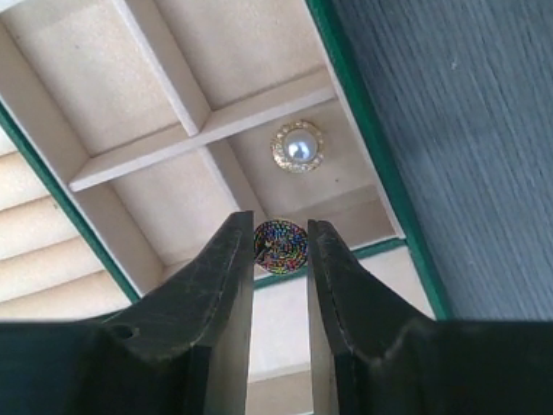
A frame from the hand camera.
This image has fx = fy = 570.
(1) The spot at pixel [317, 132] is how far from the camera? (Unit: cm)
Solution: The camera is 15.8 cm from the spot at pixel [317, 132].
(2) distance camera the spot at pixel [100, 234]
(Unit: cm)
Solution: It's about 16.6 cm away.
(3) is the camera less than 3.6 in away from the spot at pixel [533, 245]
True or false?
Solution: false
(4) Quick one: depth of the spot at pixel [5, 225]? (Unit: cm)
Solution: 17.3 cm or so.
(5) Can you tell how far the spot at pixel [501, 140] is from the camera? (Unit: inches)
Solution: Maybe 6.4 in.
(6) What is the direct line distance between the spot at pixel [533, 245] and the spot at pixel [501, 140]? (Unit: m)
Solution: 0.042 m
